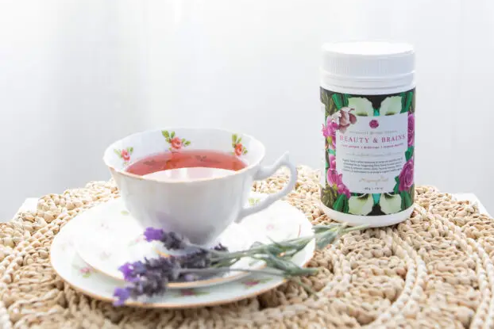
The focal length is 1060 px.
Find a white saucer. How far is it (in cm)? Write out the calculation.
Location: (181, 296)
Opposite edges: (57, 273), (312, 251)
Size in the image = √((312 − 57)² + (273 − 251)²) = 256 px
True size ≈ 16.4 cm
Distance = focal length × true size / size in the image = 1060 × 16.4 / 256 = 67.9 cm
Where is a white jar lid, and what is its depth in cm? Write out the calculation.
Location: (368, 61)
Opposite edges: (322, 61), (414, 61)
Size in the image = 414 − 322 = 92 px
True size ≈ 6.4 cm
Distance = focal length × true size / size in the image = 1060 × 6.4 / 92 = 73.7 cm
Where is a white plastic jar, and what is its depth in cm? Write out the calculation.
Location: (368, 132)
Opposite edges: (368, 42), (368, 224)
Size in the image = 224 − 42 = 182 px
True size ≈ 13.1 cm
Distance = focal length × true size / size in the image = 1060 × 13.1 / 182 = 76.3 cm
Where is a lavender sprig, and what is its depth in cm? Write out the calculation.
Location: (217, 262)
Opposite edges: (124, 276), (364, 226)
Size in the image = √((364 − 124)² + (276 − 226)²) = 245 px
True size ≈ 15.4 cm
Distance = focal length × true size / size in the image = 1060 × 15.4 / 245 = 66.6 cm
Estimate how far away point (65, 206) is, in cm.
82.4
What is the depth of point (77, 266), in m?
0.687
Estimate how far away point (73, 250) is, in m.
0.710
